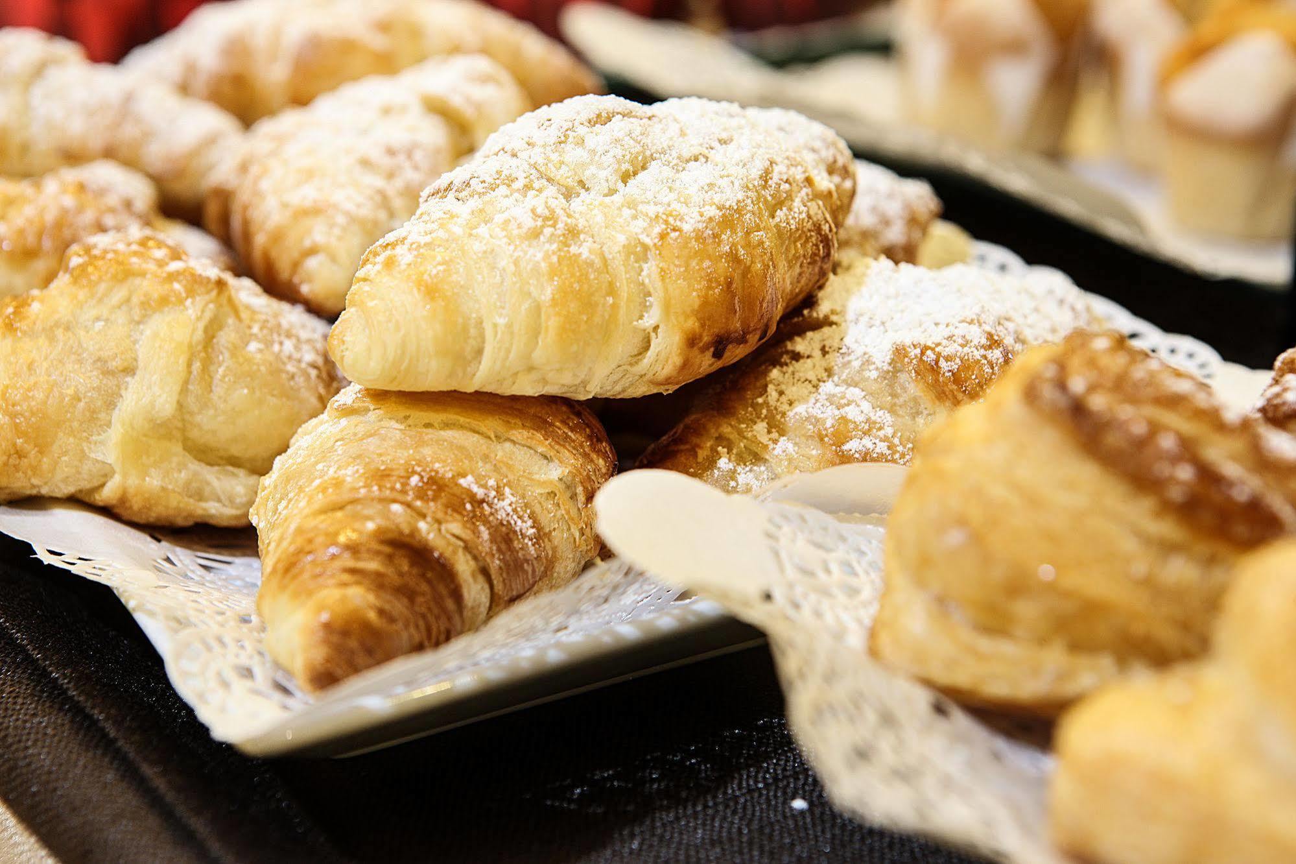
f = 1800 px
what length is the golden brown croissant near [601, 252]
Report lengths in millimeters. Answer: 110 millimetres.
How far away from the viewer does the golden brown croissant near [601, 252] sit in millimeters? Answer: 358 millimetres.
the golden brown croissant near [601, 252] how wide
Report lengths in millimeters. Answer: 60 millimetres.
